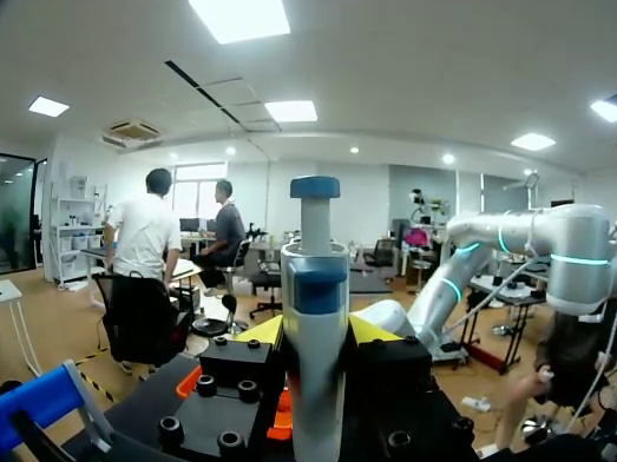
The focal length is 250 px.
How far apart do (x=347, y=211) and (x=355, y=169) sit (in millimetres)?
942

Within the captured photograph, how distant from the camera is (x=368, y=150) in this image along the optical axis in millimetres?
4290

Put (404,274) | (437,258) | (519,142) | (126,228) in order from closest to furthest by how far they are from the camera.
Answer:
(126,228) → (519,142) → (437,258) → (404,274)

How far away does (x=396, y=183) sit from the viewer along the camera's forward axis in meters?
5.22

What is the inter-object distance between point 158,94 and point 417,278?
5170 mm

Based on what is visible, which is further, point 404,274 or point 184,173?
point 184,173

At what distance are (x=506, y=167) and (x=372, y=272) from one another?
14.481 feet

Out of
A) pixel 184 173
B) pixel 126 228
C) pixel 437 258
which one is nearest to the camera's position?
pixel 126 228

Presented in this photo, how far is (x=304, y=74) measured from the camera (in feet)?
6.90

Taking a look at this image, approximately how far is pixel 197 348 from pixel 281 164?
13.708 ft

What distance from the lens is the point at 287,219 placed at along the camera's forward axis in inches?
208.74

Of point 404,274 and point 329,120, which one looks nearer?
point 329,120

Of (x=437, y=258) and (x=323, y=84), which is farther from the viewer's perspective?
(x=437, y=258)

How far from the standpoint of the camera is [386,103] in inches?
101.94

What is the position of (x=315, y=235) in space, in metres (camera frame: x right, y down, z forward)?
(0.002, 0.001, 0.084)

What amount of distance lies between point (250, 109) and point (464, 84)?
8.357 ft

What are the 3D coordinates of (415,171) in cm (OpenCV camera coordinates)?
(241.5, -133.3, 516.9)

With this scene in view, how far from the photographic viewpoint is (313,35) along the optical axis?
1.50m

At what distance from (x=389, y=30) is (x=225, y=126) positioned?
9.461ft

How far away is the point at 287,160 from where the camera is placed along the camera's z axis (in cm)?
529.8

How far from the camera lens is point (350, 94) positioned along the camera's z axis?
248.6cm

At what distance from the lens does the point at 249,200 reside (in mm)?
5387

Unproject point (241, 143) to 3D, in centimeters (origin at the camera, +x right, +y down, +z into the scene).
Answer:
(-117.1, -151.6, 404.9)
